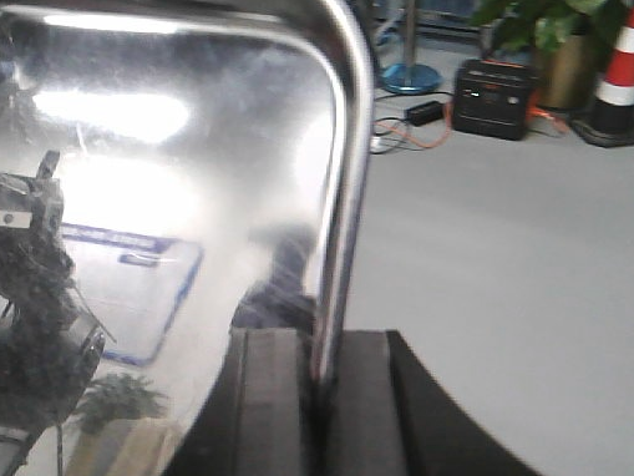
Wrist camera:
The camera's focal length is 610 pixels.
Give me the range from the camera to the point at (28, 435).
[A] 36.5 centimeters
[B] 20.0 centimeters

[B]

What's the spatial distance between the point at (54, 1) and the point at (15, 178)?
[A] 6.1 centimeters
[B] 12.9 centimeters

[A]

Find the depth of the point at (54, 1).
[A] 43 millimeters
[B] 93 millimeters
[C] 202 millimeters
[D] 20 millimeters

[C]

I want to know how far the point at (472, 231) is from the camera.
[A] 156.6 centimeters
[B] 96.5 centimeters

[A]

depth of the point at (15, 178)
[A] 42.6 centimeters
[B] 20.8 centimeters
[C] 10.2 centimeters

[B]

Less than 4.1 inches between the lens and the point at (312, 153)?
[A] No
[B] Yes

[A]

